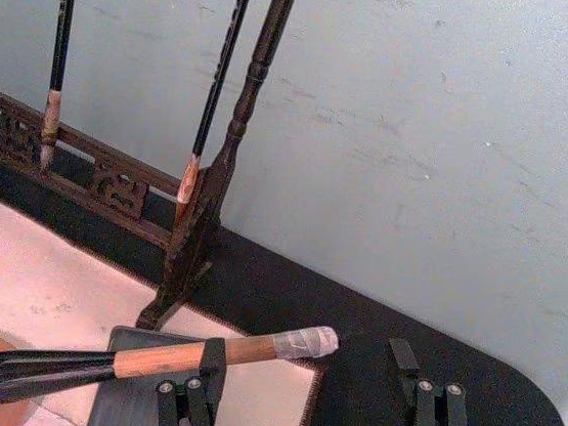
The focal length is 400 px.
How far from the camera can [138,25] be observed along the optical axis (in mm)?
445

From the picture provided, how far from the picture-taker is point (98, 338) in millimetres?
285

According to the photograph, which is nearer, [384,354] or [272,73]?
[384,354]

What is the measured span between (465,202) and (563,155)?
94mm

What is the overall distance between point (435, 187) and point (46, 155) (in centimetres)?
35.4

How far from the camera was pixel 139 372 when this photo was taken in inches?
7.70

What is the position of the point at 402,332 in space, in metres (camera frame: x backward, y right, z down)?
(-0.424, 0.126, 0.127)

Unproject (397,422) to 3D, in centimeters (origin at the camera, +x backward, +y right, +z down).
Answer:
(-31.2, 9.0, 16.6)

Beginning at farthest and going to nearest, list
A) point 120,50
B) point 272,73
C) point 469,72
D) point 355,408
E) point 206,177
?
point 120,50 > point 272,73 > point 469,72 > point 355,408 > point 206,177

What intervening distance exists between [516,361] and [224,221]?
375 millimetres

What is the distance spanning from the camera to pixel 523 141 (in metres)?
0.37

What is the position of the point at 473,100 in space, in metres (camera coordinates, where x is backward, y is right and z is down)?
(-0.375, 0.177, -0.105)

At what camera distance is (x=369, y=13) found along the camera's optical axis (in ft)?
1.24

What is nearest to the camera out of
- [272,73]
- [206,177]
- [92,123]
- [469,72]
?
[206,177]

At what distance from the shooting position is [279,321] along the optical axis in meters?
0.37

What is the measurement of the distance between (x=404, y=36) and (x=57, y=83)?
0.30 meters

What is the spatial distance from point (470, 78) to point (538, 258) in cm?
19.5

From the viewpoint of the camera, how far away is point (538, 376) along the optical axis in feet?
1.46

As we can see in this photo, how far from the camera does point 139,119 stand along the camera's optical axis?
0.48 m

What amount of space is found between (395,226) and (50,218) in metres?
0.35

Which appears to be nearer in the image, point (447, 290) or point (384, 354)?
point (384, 354)

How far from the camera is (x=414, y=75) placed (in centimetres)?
38.3

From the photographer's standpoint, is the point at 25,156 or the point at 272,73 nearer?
the point at 25,156
